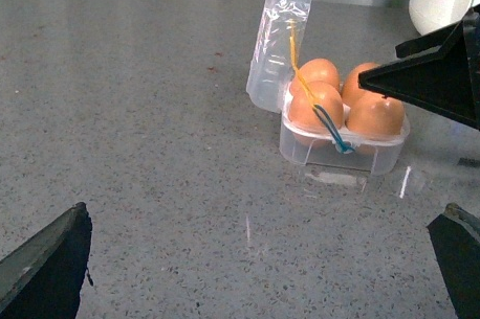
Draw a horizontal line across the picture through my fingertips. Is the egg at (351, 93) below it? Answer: no
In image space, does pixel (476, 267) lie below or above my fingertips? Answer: below
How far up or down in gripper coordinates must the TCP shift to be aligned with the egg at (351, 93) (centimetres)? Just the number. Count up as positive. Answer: -7.8
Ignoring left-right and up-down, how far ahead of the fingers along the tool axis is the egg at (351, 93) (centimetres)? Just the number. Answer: 24.1
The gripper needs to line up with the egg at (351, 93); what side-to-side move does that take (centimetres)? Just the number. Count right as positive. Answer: +9.9
